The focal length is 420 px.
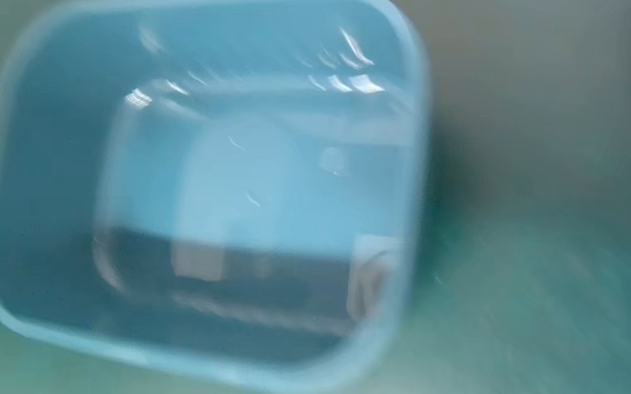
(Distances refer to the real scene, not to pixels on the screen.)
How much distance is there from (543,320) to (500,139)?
0.308ft

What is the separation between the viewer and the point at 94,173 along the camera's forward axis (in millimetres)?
334

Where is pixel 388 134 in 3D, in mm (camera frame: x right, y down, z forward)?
(45, -34, 251)

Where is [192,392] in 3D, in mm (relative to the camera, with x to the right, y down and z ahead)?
(-75, 116, 277)

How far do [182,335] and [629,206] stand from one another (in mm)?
273

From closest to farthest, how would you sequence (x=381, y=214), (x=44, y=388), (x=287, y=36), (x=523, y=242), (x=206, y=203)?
(x=523, y=242) < (x=381, y=214) < (x=287, y=36) < (x=206, y=203) < (x=44, y=388)

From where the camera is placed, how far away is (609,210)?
0.190 metres

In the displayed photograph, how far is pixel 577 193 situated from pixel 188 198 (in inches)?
9.59

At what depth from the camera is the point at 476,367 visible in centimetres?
20.3

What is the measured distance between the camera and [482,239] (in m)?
0.216

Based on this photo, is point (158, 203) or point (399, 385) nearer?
point (399, 385)

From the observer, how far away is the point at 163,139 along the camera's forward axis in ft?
1.078

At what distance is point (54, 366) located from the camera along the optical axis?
0.332 m

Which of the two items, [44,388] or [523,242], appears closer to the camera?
[523,242]

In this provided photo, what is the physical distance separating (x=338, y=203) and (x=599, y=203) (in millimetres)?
144

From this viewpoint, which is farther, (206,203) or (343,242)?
(206,203)

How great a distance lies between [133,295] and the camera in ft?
1.031

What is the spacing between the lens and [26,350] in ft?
1.141

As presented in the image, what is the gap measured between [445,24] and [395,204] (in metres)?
0.105

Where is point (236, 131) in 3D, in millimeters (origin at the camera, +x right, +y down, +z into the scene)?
(-48, -39, 300)

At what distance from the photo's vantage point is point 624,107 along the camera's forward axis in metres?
0.197

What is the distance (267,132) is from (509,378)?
201 mm

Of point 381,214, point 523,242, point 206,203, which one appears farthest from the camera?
point 206,203
